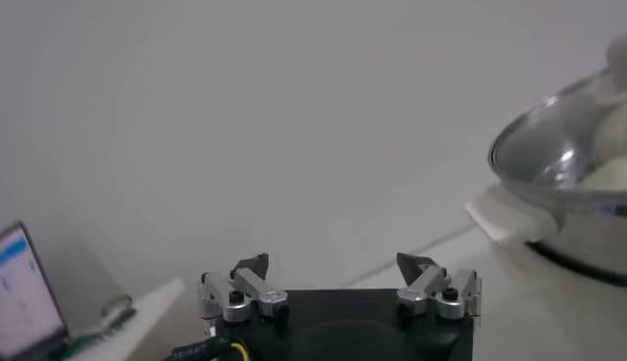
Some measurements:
> depth check: the spot at pixel (329, 99) vs the spot at pixel (561, 105), which is farther
spot at pixel (329, 99)
> I'd like the distance from the camera to the steamer at pixel (577, 235). [centimeters]
22.3
> how far between the steamer at pixel (577, 235) and the spot at pixel (68, 137)
[centimeters]
82.2
> The spot at pixel (371, 37) and the spot at pixel (68, 137): which one is nearer to the camera?
spot at pixel (371, 37)
> i need the depth for the spot at pixel (378, 132)
[centimeters]
59.2
> Which is nearer to the camera, would you say: the spot at pixel (491, 205) or the spot at pixel (119, 183)?
spot at pixel (491, 205)
> what is distance between the spot at pixel (378, 132) and the spot at pixel (491, 205)
[centimeters]
32.9
> From the spot at pixel (119, 183), how far is the spot at pixel (329, 99), in centimeters?
47.0
